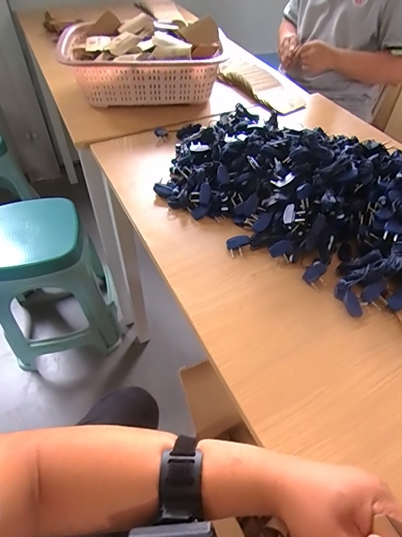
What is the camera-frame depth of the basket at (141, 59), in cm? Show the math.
Edge pixels: (57, 59), (225, 55)
True size across the line of sight ≈ 41.4 cm
Apparent size = √((225 - 57)² + (59 - 55)²) = 168 px
Focal length ≈ 350 px
Depth = focal length × true size / apparent size = 350 × 41.4 / 168 = 86.2 cm
